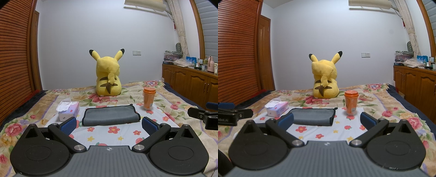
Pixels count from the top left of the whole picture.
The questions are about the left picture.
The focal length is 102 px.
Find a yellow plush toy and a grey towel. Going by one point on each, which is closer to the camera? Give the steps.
Yellow plush toy: at (108, 77), depth ≈ 85.1 cm
Grey towel: at (111, 115), depth ≈ 56.0 cm
Comparison: 56.0 < 85.1
Closer: grey towel
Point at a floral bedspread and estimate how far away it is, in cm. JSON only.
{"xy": [114, 134], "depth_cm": 42.3}
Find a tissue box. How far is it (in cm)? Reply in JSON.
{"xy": [69, 111], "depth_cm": 51.2}
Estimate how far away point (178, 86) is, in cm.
148.3
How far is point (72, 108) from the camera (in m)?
0.543
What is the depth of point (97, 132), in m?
0.435
